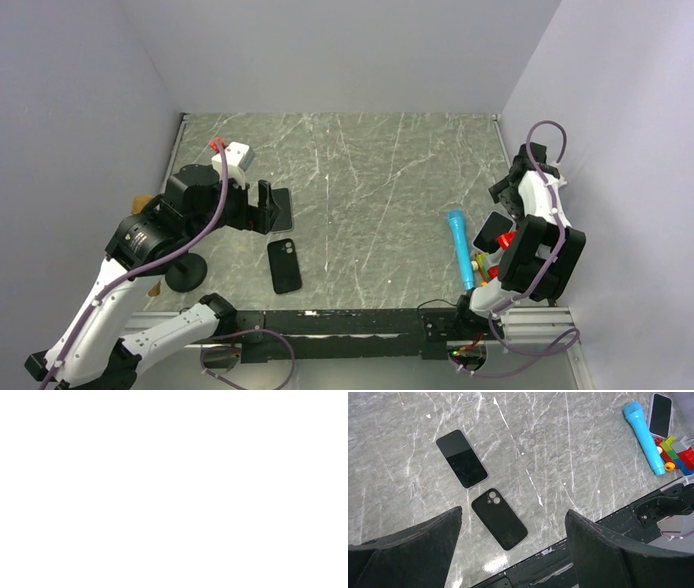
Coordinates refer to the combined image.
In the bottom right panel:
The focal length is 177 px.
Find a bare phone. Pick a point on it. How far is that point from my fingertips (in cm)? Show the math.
Where the fingertips would meet: pixel (513, 511), depth ≈ 14.9 cm
Bare phone: pixel (461, 458), depth ≈ 44.4 cm
Forward = object depth - fingertip depth = 44.4 - 14.9 = 29.5 cm
Right of the fingertips ≈ -14.2 cm
Down from the fingertips ≈ -9.9 cm
Total distance = sqrt(forward^2 + right^2 + down^2) = sqrt(29.5^2 + (-14.2)^2 + (-9.9)^2) = 34.2 cm
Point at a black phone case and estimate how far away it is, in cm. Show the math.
Pixel: (499, 518)
Opposite edges: (481, 495), (518, 543)
Span in the image = sqrt((518 - 481)^2 + (543 - 495)^2) = 61 px
Real span ≈ 15.3 cm
Distance = focal length * real span / span in the image = 177 * 15.3 / 61 = 44.4 cm
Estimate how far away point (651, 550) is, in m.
0.07
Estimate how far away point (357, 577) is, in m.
0.06
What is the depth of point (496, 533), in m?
0.44
